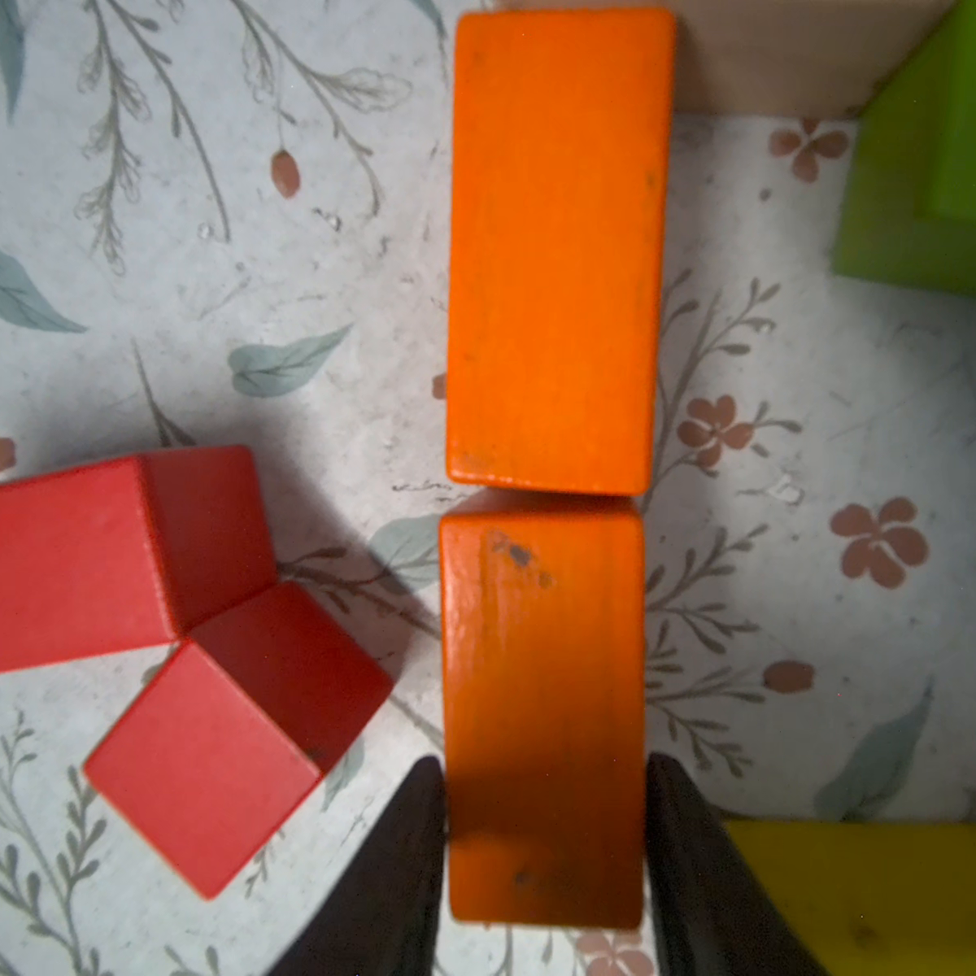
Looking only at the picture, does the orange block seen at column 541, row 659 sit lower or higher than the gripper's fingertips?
higher
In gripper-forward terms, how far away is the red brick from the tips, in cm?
0.7cm
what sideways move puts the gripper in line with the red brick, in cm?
8.6cm left
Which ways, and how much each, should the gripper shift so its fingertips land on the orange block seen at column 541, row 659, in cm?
0.2cm left, 3.1cm up, 0.3cm back
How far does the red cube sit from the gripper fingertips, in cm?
5.5cm
